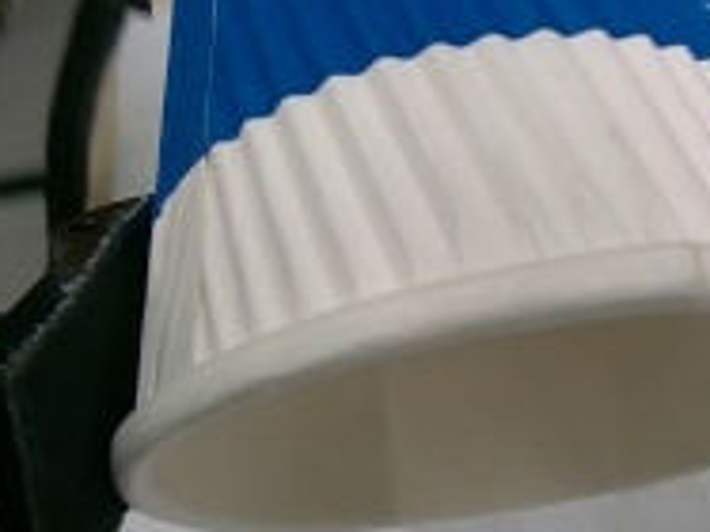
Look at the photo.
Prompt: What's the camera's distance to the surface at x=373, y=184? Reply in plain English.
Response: From the viewpoint of this photo, the surface at x=373, y=184 is 6.9 centimetres away.

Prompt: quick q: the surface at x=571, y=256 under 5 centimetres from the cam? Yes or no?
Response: No.

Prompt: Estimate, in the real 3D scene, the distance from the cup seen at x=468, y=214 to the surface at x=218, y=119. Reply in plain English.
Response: The surface at x=218, y=119 lies at a distance from the cup seen at x=468, y=214 of about 3.0 centimetres.

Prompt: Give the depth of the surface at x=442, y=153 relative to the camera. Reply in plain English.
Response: Measured from the camera, the surface at x=442, y=153 is 6.9 centimetres away.

